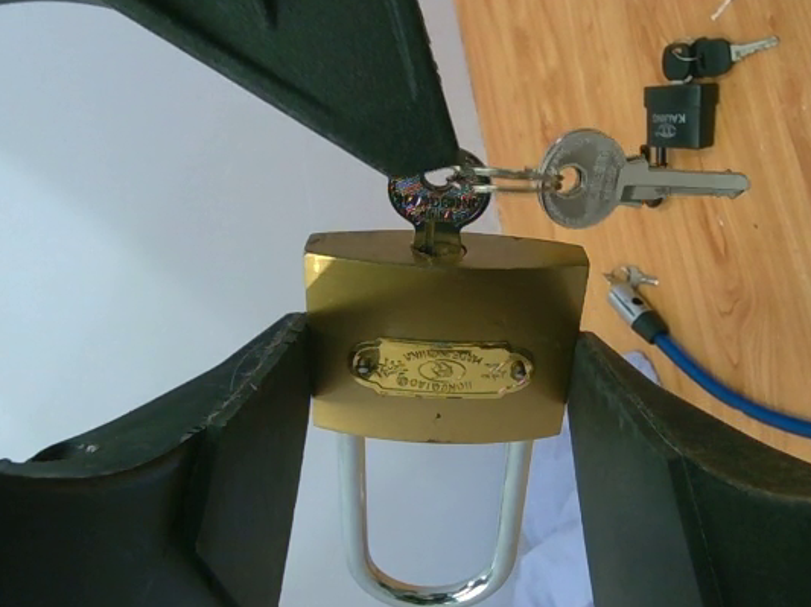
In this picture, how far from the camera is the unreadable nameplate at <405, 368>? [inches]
5.3

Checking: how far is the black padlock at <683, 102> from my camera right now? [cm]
49.1

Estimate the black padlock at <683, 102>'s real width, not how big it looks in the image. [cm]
5.1

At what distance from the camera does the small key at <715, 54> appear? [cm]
47.4

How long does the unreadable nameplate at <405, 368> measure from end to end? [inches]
1.5

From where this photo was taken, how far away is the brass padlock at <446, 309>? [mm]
130

